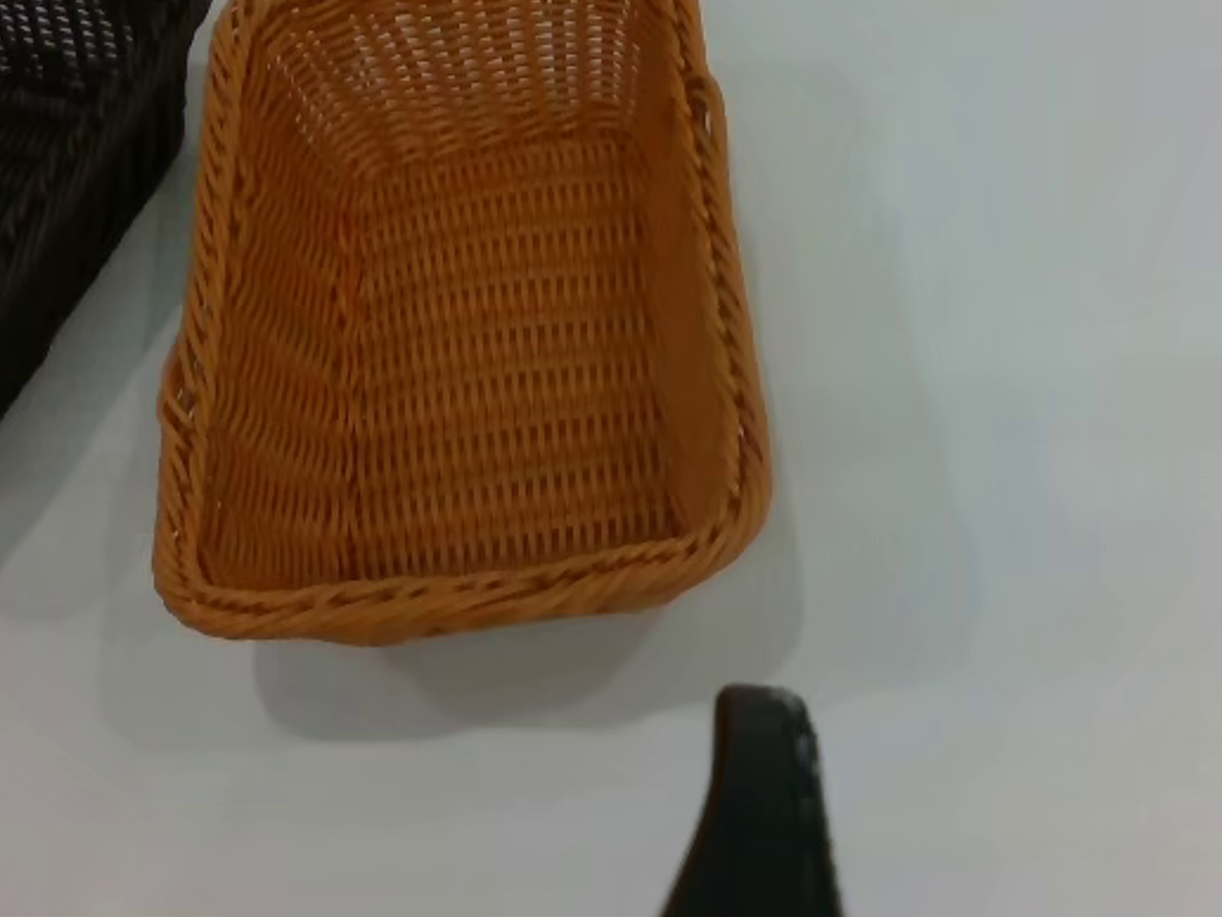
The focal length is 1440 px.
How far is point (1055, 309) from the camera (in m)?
0.546
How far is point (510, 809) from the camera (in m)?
0.480
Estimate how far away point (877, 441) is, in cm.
52.8
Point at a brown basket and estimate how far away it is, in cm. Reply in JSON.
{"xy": [462, 290], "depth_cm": 58.8}
